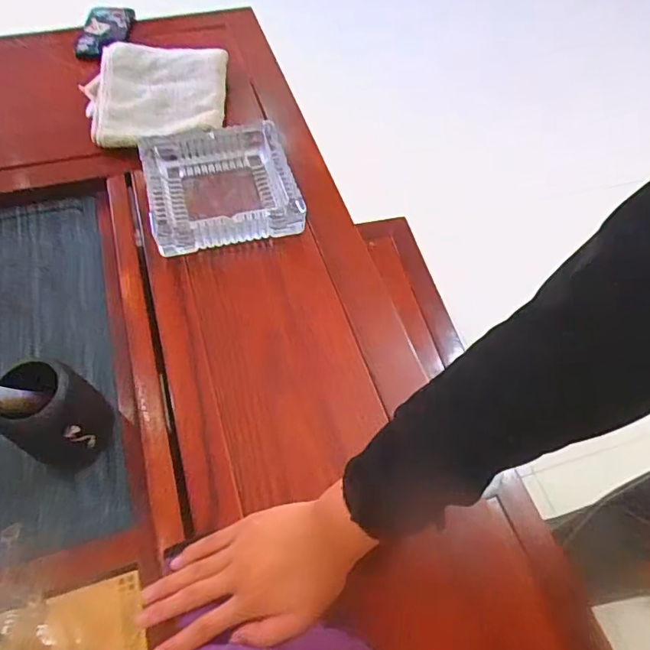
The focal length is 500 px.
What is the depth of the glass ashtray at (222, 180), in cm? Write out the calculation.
Edges: (149, 218), (301, 192)
Actual size ≈ 20.1 cm
Size in pixels = √((301 − 149)² + (218 − 192)²) = 154 px
Depth = focal length × actual size ÷ size in pixels = 500 × 20.1 ÷ 154 = 65.3 cm
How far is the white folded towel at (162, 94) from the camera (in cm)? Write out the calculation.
Edges: (79, 87), (226, 87)
Actual size ≈ 21.9 cm
Size in pixels = 226 − 79 = 147 px
Depth = focal length × actual size ÷ size in pixels = 500 × 21.9 ÷ 147 = 74.5 cm
